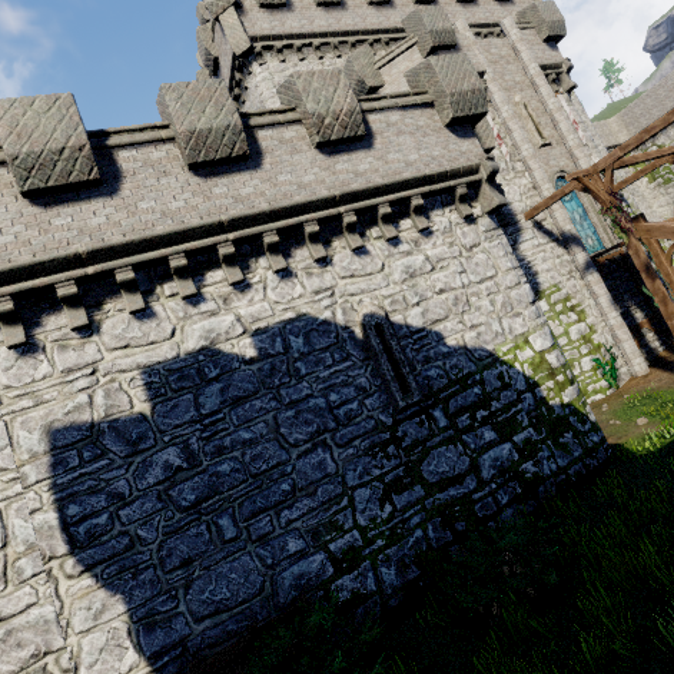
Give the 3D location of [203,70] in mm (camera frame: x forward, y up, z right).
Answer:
(25287, 15250, -7587)

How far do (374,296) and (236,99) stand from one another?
17.8 m

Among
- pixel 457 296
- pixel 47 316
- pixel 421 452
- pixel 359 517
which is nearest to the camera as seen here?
pixel 47 316

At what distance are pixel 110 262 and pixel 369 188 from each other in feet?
19.4

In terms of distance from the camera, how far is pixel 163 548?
847cm

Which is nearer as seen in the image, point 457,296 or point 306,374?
point 306,374

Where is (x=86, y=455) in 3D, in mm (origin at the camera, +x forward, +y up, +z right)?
(8420, -2043, -4373)

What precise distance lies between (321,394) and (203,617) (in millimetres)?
4360

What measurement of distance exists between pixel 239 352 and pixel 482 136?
11338 mm

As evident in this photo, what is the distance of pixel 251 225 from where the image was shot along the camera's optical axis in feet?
32.4

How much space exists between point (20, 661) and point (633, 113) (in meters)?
49.5

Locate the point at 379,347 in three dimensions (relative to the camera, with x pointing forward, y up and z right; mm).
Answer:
(10430, -197, 991)

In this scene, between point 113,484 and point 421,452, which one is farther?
point 421,452

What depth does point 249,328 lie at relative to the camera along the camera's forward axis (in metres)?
9.77

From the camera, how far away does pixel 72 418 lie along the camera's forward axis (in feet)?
27.8

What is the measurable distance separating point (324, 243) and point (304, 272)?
35.9 inches

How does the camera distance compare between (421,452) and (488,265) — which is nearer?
(421,452)

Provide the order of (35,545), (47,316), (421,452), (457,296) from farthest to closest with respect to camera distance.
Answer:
1. (457,296)
2. (421,452)
3. (47,316)
4. (35,545)

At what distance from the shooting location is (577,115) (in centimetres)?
2095

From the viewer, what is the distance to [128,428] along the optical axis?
8.70m

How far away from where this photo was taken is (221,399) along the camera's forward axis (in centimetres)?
928

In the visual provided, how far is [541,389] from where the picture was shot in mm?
11649

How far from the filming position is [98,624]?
7983 millimetres
